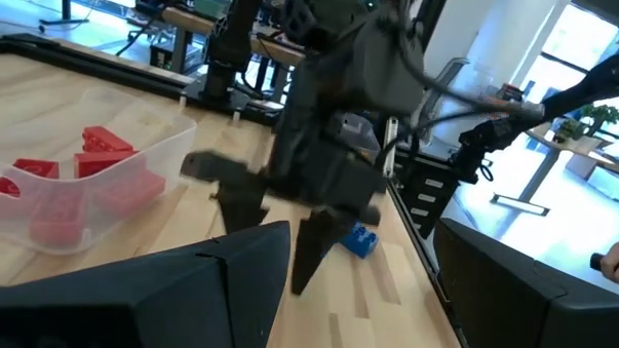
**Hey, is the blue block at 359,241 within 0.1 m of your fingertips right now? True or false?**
false

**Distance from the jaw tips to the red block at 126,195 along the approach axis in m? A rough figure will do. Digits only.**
0.20

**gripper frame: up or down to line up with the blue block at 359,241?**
down

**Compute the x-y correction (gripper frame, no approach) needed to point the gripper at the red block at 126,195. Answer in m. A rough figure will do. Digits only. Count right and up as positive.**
[-0.21, -0.07]

